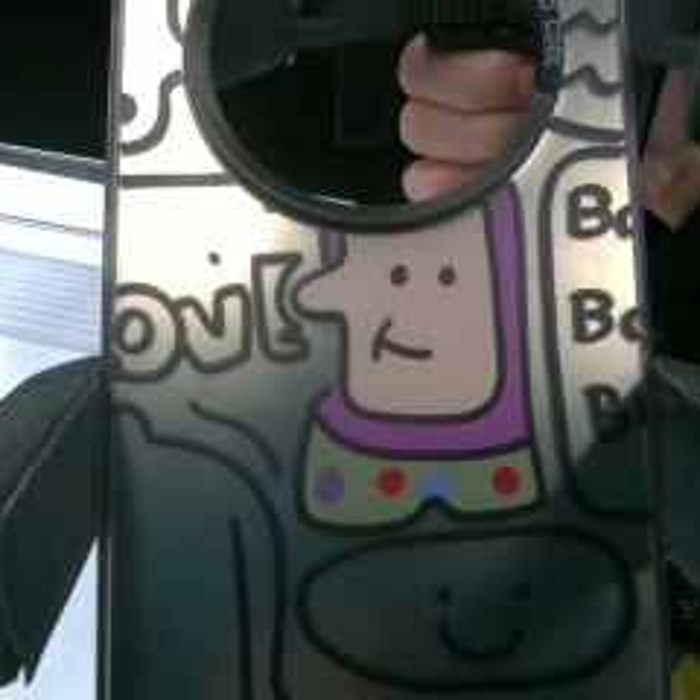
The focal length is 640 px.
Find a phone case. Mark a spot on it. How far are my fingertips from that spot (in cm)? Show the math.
Where the fingertips would meet: pixel (363, 392), depth ≈ 11.4 cm
Phone case: pixel (383, 541), depth ≈ 7.8 cm
Forward = object depth − fingertip depth = 7.8 − 11.4 = -3.6 cm
Right of the fingertips ≈ 0.0 cm
Down from the fingertips ≈ 1.6 cm
Distance = √(forward² + right² + down²) = √((-3.6)² + 0.0² + 1.6²) = 3.9 cm
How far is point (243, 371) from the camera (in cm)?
7.9
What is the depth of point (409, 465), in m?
0.079
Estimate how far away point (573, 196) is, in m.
0.082
